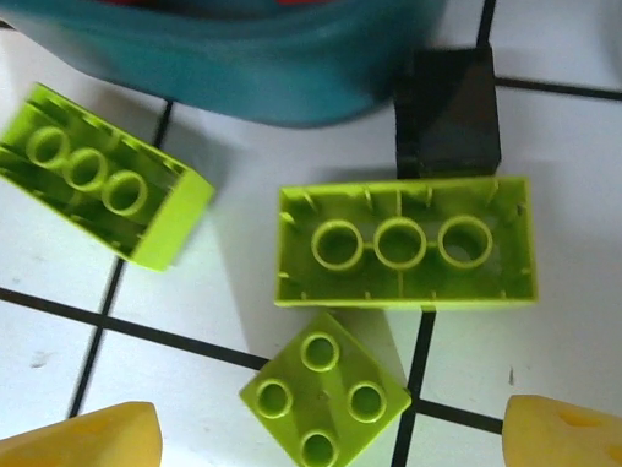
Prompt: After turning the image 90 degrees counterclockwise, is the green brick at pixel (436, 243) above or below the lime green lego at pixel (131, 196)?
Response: Above.

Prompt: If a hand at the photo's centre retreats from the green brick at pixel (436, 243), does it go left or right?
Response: Left.

